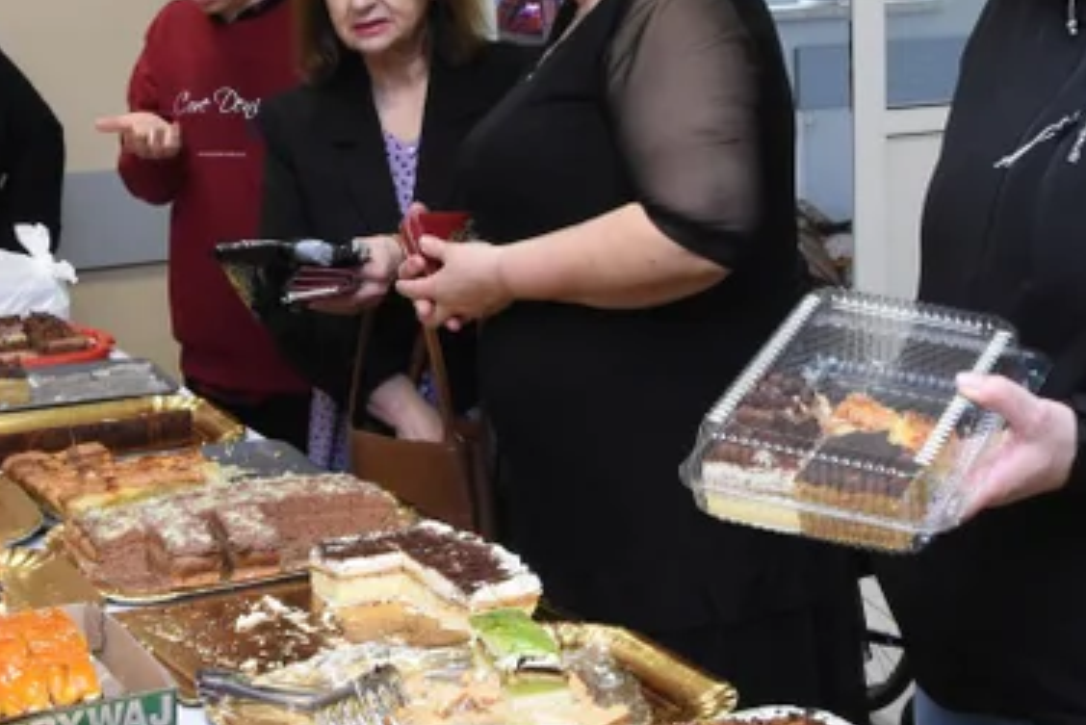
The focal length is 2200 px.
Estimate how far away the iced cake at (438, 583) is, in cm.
244.3
